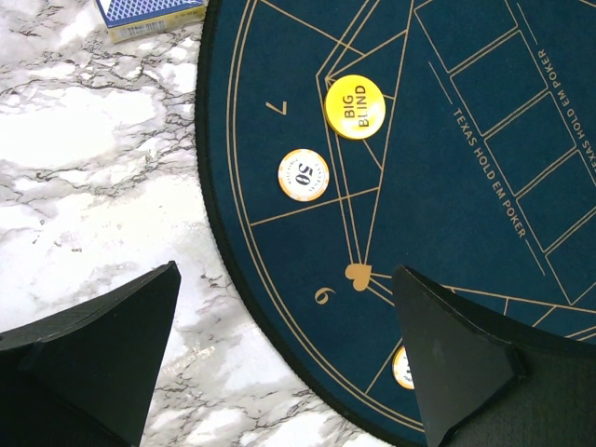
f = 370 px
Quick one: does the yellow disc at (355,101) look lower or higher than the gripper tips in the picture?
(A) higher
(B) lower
(A) higher
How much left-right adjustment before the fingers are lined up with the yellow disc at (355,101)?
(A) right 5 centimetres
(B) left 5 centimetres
(A) right 5 centimetres
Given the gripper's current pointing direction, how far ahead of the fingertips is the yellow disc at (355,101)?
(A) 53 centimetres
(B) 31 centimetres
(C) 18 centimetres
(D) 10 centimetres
(C) 18 centimetres
